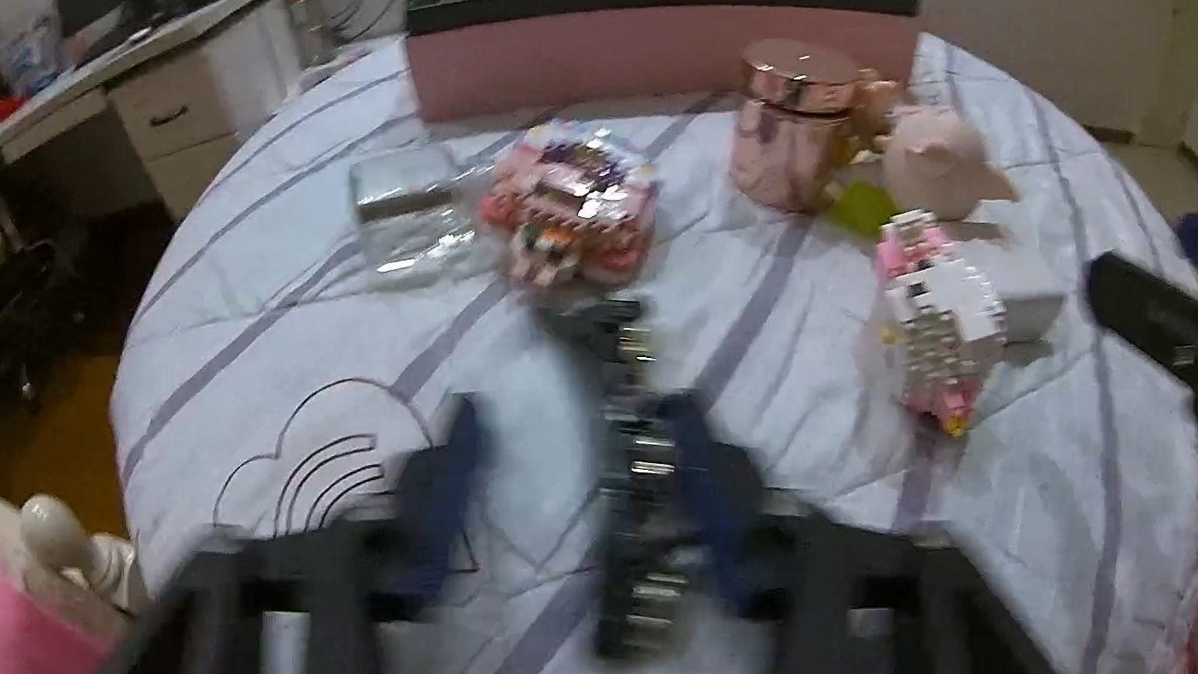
### Is the pink brick model at column 573, row 196 small enough across to fit a 20 millimeters opening?
A) No
B) Yes
A)

